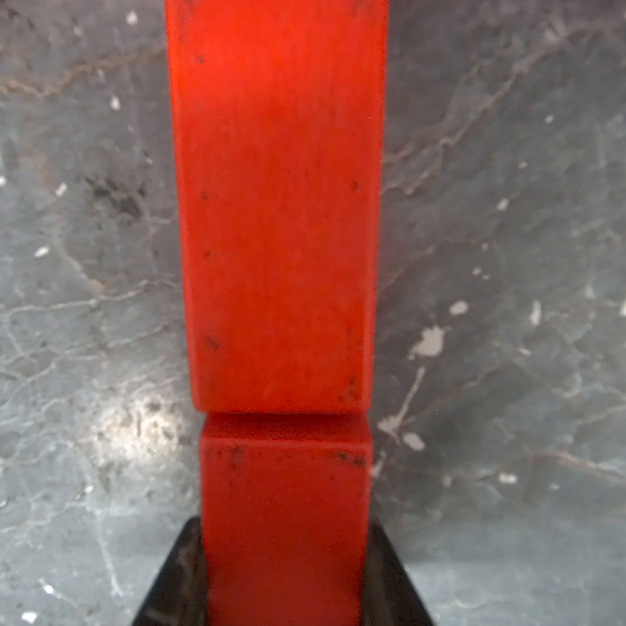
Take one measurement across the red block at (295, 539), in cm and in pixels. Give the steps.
Actual size ≈ 2.9 cm
Opposite edges: (203, 539), (366, 540)
Size in pixels = √((366 − 203)² + (540 − 539)²) = 163 px
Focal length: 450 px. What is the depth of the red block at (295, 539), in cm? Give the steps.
Depth = focal length × actual size ÷ size in pixels = 450 × 2.9 ÷ 163 = 8.0 cm
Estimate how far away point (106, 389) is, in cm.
9.2
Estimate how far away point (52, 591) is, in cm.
10.6
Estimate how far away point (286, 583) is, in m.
0.083
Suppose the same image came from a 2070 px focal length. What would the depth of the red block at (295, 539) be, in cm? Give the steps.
Depth = focal length × actual size ÷ size in pixels = 2070 × 2.9 ÷ 163 = 36.8 cm
